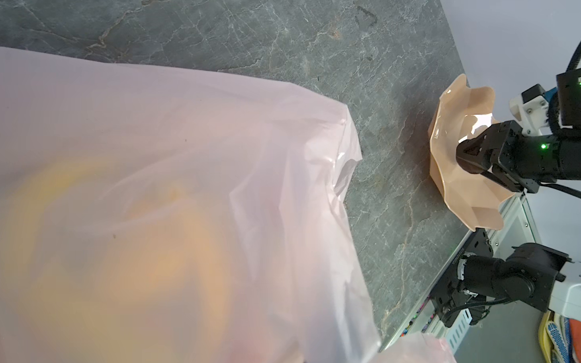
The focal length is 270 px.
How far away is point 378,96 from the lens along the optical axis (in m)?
0.408

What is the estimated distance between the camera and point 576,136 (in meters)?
0.269

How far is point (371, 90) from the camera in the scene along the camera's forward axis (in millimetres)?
403

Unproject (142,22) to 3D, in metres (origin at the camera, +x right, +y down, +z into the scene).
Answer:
(-0.140, -0.144, 0.282)

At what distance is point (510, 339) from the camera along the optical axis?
1.686 ft

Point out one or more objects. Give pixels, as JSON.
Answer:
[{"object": "pale-pink plastic bag", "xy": [149, 176]}]

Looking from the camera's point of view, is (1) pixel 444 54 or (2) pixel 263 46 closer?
(2) pixel 263 46

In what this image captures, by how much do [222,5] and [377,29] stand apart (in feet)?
0.809

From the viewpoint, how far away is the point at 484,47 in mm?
510

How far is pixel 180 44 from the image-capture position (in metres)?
0.295

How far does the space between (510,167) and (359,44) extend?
27.5 cm

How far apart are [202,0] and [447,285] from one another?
524mm

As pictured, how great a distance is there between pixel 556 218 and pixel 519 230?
109 mm

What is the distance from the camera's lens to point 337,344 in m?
0.075

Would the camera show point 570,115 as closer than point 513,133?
Yes

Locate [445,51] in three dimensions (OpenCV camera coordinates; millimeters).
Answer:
(314, -246, 503)

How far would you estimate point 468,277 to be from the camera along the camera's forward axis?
1.377 feet

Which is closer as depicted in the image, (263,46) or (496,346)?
(263,46)
